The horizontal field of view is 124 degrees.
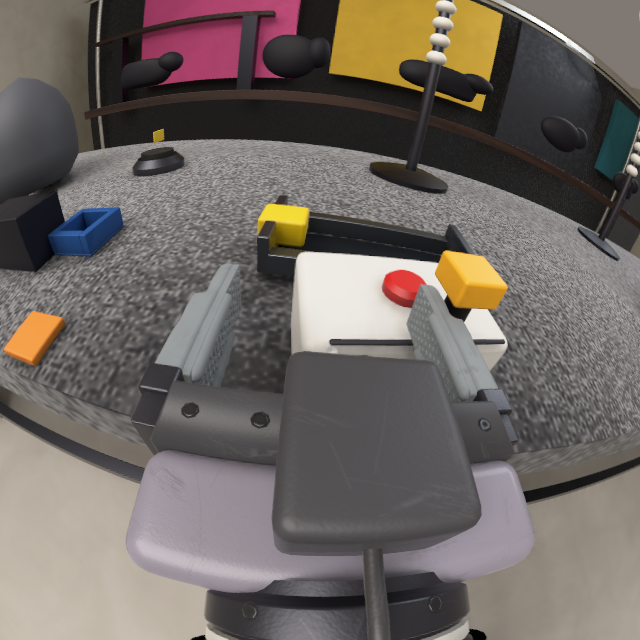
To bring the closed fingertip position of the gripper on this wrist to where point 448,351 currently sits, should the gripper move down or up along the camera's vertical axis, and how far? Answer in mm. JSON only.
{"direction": "down", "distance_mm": 26}

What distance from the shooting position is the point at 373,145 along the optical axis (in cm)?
297.8

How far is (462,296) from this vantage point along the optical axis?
0.408 feet

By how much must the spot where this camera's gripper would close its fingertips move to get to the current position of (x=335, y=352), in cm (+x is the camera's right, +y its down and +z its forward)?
(-0.2, 2.0, -9.8)

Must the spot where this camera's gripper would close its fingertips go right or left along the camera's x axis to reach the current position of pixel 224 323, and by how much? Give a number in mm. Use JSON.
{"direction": "left", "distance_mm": 47}

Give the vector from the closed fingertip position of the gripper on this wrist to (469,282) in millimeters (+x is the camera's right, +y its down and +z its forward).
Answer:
(62, -3, -38)

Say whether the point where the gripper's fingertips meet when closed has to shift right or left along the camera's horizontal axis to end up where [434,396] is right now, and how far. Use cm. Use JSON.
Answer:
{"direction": "right", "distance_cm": 1.6}

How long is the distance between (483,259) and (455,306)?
36 mm

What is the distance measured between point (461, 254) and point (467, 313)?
3.1 centimetres

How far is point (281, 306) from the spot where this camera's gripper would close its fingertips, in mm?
173

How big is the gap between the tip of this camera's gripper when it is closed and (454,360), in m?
0.075

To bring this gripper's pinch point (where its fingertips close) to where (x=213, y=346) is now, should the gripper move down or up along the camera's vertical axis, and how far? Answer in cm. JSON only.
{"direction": "down", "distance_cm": 2.3}

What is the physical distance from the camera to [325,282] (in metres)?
0.214

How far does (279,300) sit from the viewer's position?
0.331 metres

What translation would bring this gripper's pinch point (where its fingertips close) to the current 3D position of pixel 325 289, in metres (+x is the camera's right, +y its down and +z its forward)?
(-0.001, -0.008, 0.051)

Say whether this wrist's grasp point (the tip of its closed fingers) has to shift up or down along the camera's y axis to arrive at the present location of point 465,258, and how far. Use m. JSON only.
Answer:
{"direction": "up", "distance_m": 0.018}

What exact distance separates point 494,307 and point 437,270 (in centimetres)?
3.6

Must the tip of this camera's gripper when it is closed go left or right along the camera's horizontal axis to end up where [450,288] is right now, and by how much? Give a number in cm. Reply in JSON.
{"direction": "right", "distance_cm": 5.8}

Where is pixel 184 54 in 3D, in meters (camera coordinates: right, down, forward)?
(-1.477, -2.895, 2.056)

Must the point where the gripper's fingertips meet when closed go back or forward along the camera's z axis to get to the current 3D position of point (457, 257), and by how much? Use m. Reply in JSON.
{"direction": "back", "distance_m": 0.023}
